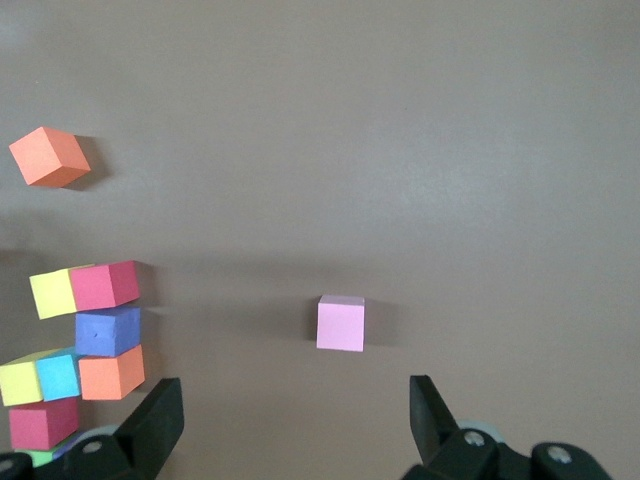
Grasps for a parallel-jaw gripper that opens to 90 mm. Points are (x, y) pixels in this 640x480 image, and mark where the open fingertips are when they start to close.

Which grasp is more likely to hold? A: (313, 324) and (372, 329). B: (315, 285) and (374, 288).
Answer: A

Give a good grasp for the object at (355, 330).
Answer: [[313, 319], [372, 322]]

